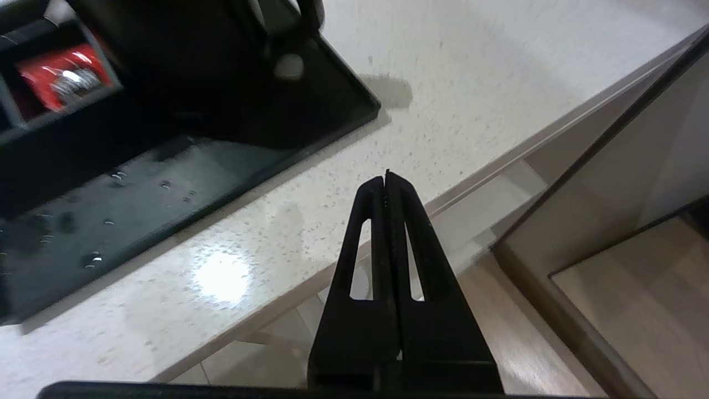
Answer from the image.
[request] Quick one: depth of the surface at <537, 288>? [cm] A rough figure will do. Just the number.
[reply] 101
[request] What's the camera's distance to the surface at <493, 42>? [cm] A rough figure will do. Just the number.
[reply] 37
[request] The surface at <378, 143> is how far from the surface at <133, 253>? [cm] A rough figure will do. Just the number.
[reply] 23
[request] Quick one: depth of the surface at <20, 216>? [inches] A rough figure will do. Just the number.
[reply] 12
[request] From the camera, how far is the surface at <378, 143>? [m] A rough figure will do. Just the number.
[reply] 0.33
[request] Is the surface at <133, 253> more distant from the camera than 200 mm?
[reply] yes
